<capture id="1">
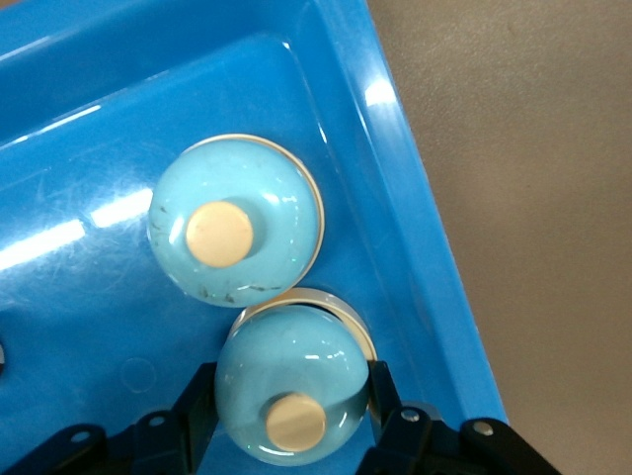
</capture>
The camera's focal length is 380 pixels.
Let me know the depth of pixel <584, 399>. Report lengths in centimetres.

about 17.3 centimeters

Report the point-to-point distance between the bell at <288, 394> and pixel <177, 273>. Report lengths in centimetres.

about 5.2 centimeters

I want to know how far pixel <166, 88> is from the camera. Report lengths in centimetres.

about 14.5 centimeters

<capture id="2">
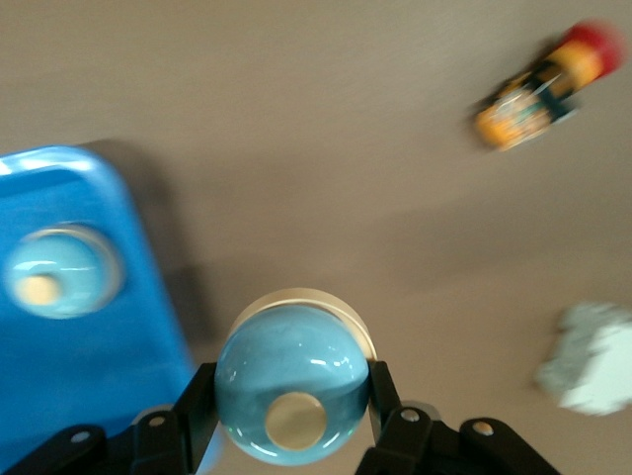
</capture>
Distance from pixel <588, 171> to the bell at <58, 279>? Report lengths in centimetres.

about 36.9 centimeters

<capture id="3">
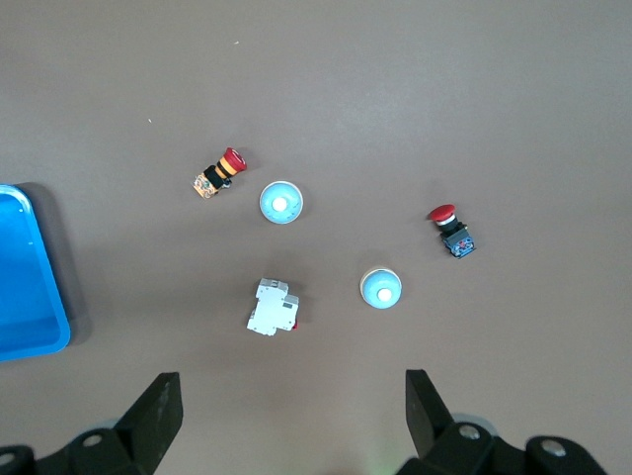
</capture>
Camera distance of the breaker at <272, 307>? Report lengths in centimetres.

about 57.9 centimeters

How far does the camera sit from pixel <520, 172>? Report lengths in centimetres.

about 57.6 centimeters

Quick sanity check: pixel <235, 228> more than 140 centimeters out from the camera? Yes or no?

no

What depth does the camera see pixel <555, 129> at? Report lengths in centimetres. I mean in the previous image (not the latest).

about 26.6 centimeters

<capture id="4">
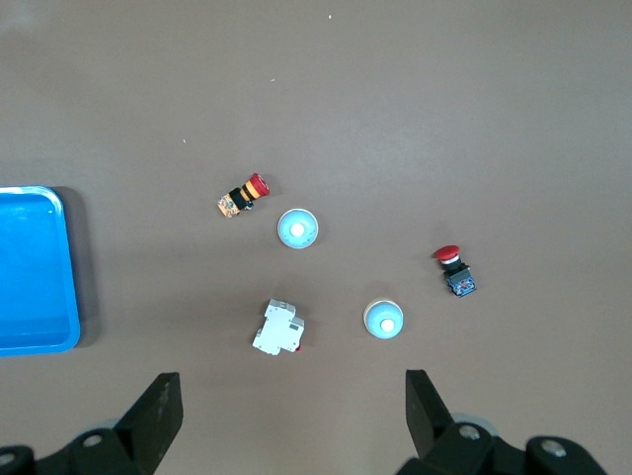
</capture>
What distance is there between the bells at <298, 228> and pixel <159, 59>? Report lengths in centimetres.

about 33.5 centimeters

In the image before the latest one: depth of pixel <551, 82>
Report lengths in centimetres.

about 55.0 centimeters

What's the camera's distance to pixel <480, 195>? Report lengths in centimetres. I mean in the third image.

about 58.2 centimeters

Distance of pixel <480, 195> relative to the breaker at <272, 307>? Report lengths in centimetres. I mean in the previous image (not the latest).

about 36.0 centimeters

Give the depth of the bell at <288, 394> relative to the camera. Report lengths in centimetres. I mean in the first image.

about 12.2 centimeters

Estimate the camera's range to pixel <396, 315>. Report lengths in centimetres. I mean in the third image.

about 62.1 centimeters

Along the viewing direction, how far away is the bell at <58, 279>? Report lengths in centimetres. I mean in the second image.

about 23.7 centimeters

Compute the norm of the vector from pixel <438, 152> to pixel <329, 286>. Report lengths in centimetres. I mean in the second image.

about 12.5 centimeters

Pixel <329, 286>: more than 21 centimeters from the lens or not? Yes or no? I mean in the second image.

yes

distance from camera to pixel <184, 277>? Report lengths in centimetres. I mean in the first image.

about 12.1 centimeters

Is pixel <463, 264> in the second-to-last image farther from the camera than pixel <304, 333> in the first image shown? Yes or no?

yes

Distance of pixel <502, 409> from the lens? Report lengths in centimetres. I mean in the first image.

about 13.7 centimeters

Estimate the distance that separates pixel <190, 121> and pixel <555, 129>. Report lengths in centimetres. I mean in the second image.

about 25.1 centimeters

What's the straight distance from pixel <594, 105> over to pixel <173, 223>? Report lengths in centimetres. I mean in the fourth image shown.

about 69.4 centimeters

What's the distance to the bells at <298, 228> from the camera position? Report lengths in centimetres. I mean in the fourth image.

about 58.8 centimeters

